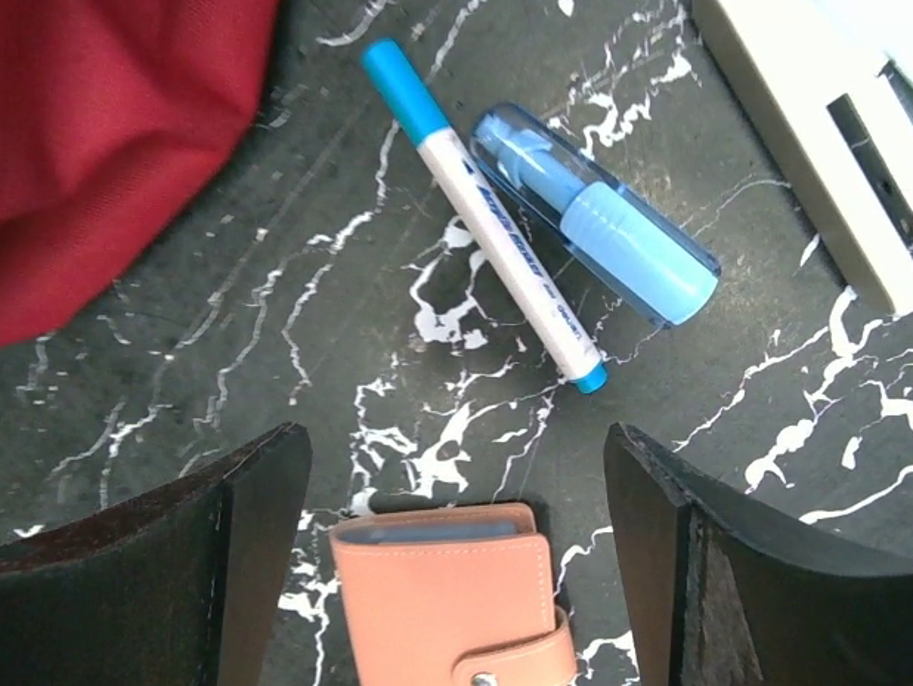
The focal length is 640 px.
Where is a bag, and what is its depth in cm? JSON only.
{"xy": [56, 111], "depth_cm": 14.1}
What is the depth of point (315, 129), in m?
0.20
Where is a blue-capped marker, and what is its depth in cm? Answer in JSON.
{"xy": [427, 126], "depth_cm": 18.8}
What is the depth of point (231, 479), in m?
0.10
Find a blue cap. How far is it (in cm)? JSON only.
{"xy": [401, 87], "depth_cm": 18.6}
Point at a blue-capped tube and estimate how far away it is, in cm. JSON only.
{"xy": [662, 272], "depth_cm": 18.3}
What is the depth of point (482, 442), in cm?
22.4
